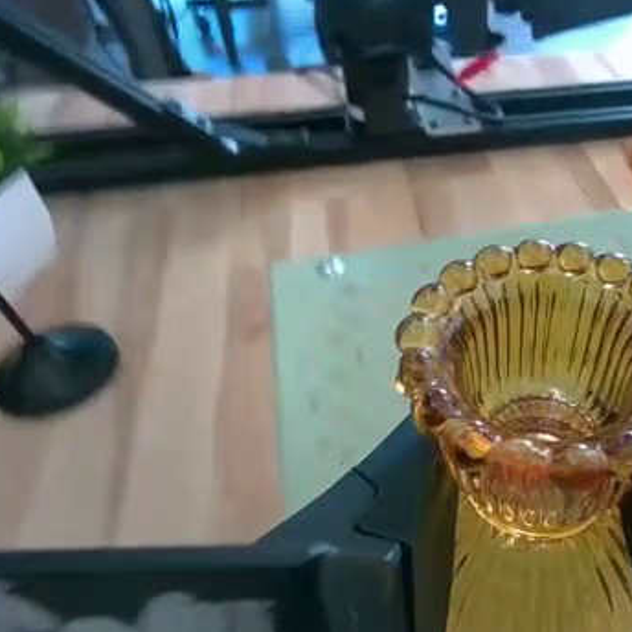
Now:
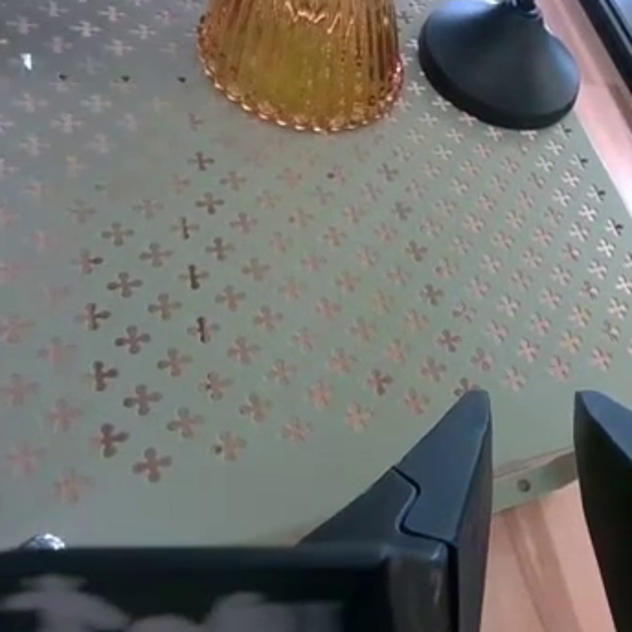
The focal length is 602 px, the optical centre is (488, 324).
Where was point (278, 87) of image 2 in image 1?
out of view
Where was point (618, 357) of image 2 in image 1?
out of view
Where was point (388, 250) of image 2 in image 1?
out of view
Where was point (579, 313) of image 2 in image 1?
out of view
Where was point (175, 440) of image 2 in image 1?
out of view
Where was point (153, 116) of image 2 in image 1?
out of view
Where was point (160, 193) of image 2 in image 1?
out of view
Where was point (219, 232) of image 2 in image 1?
out of view
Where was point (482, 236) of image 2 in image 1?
out of view
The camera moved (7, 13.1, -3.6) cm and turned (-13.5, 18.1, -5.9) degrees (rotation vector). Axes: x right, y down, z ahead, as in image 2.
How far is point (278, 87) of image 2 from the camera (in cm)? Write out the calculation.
Same point in image 1: out of view, so can't triangulate
Depth ≈ 18.8 cm
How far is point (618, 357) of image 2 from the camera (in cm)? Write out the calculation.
Same point in image 1: out of view, so can't triangulate
Depth ≈ 19.5 cm
